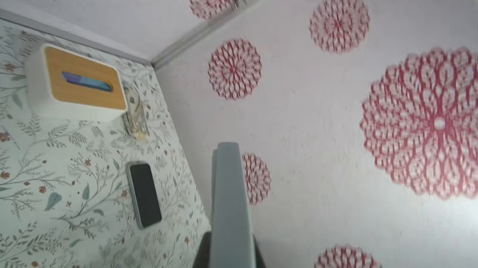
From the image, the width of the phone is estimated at 61 mm.
